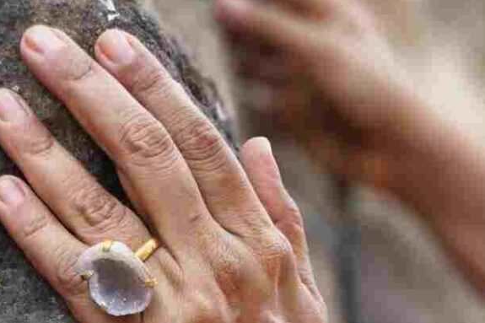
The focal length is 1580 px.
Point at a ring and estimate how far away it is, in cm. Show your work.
Position in the image: (118, 276)
Edge pixels: (90, 247), (147, 306)
Apparent span = √((147 − 90)² + (306 − 247)²) = 82 px
Physical span ≈ 2.8 cm
Distance = focal length × physical span ÷ apparent span = 1580 × 2.8 ÷ 82 = 54.0 cm
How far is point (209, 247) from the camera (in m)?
0.555
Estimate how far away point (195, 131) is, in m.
0.566
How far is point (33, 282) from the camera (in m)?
0.566
